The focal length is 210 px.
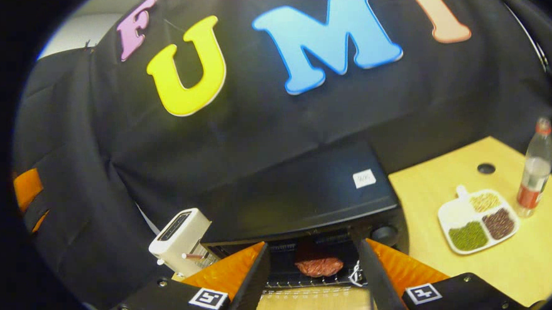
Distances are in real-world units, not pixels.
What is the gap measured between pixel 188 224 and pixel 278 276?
1.024 ft

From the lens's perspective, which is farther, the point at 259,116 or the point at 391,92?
the point at 259,116

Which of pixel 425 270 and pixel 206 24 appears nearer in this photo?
pixel 425 270

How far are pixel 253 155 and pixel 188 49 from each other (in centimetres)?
42.5

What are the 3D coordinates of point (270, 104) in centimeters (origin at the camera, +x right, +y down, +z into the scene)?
(-1.6, -14.6, 49.9)

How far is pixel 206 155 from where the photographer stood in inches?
23.84

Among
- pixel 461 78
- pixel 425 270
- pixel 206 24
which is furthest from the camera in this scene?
pixel 206 24

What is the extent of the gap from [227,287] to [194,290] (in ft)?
0.06

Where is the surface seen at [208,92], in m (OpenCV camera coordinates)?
(-0.197, -0.198, 0.521)

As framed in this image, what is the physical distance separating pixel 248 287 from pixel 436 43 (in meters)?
0.64

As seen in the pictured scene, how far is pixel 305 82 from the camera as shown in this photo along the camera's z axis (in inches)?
18.01

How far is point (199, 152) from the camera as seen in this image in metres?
0.61

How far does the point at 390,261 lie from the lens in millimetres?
90

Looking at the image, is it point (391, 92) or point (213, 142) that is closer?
point (391, 92)

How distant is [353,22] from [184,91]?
51.3cm

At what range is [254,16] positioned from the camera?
0.41 meters

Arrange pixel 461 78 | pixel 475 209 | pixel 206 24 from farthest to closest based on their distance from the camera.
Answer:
pixel 206 24
pixel 461 78
pixel 475 209

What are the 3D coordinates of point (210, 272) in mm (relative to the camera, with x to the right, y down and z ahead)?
(-42, 78, 95)

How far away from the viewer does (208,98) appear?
527mm

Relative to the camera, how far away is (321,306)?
25.9 centimetres

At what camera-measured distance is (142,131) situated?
611 millimetres

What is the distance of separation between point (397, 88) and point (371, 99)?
0.08 metres

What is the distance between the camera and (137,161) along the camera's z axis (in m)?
0.65
